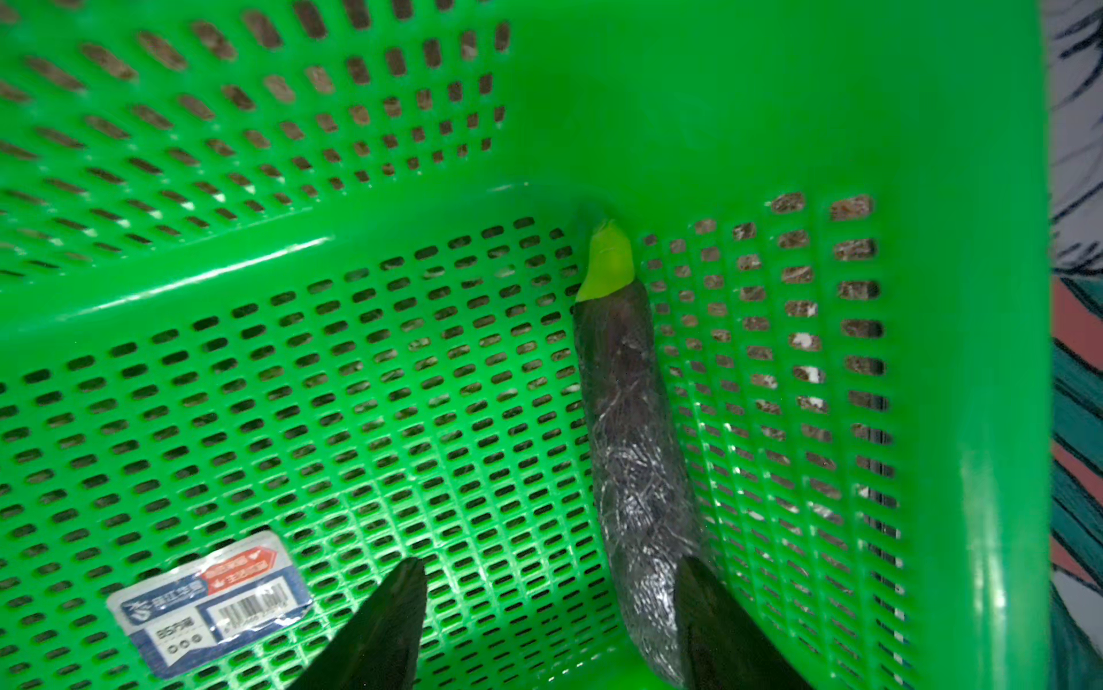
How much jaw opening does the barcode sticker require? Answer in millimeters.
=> ~35 mm
